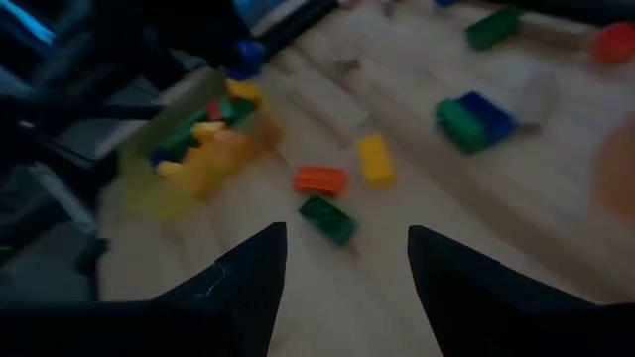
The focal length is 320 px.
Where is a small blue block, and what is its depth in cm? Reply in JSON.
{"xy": [497, 120], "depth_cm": 33.2}
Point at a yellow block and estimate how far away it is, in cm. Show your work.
Location: (378, 170)
Opposite edges: (361, 165), (390, 158)
Size in pixels = sqrt((390 - 361)^2 + (165 - 158)^2) = 30 px
True size: about 3.4 cm
Depth = focal length * true size / size in pixels = 320 * 3.4 / 30 = 36.3 cm
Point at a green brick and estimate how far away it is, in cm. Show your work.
Location: (459, 124)
Opposite edges: (439, 103), (482, 149)
Size in pixels = sqrt((482 - 439)^2 + (149 - 103)^2) = 63 px
True size: about 7.0 cm
Depth = focal length * true size / size in pixels = 320 * 7.0 / 63 = 35.6 cm
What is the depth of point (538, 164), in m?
0.315
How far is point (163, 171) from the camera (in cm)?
51.9
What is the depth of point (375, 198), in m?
0.367
